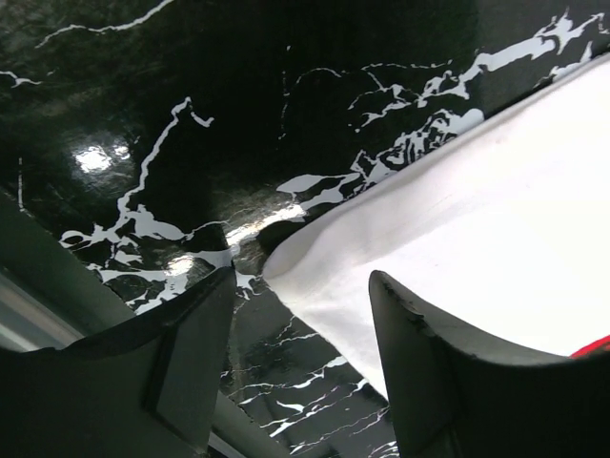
Please tell me the depth of point column 199, row 326 as seen from the camera. Tell me briefly.
Roughly 10.3 centimeters.
Please tell me the depth of point column 314, row 84 as seen from the camera. Tell me briefly.
Roughly 11.4 centimeters.
Please tell me the depth of point column 561, row 32 as seen from the camera. Tell me briefly.
Roughly 12.3 centimeters.
